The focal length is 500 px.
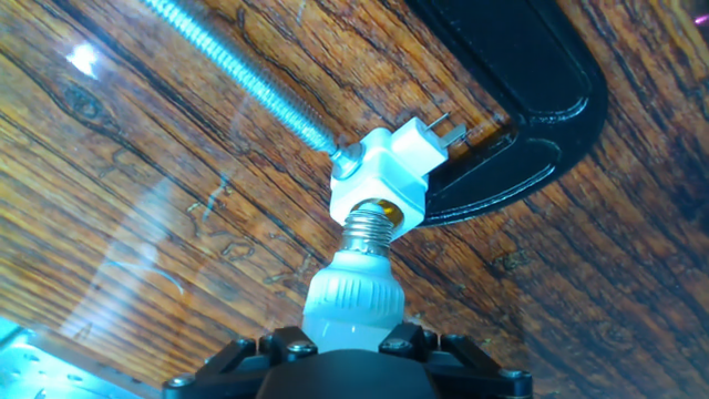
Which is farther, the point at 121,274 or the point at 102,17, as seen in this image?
the point at 121,274

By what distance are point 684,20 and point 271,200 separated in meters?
0.243

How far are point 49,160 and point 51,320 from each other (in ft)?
0.683

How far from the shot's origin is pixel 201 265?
1.253 feet

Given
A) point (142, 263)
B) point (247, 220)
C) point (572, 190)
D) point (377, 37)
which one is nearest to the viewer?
point (377, 37)

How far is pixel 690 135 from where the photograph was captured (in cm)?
26.8

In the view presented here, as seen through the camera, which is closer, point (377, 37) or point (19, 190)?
point (377, 37)

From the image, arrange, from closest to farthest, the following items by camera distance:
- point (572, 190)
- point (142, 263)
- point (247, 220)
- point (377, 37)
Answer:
point (377, 37) → point (572, 190) → point (247, 220) → point (142, 263)

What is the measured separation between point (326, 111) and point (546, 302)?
0.222 metres

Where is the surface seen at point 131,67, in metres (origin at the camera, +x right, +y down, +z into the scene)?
(-0.122, -0.069, 0.271)

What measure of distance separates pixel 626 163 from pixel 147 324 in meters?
0.397

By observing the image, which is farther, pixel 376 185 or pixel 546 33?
pixel 376 185

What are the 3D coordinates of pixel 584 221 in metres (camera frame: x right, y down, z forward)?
(0.142, 0.017, 0.315)

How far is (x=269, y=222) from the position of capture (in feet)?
1.124

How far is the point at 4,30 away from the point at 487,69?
250mm

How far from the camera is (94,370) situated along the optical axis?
1.655ft

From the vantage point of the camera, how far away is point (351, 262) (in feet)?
0.628

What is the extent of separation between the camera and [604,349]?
406 millimetres

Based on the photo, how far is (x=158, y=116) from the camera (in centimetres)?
29.2

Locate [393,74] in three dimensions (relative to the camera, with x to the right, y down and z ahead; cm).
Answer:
(1.9, -6.2, 26.0)

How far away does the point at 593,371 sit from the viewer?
1.412 ft

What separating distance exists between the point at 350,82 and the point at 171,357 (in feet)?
1.159

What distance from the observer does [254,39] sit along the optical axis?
0.254m
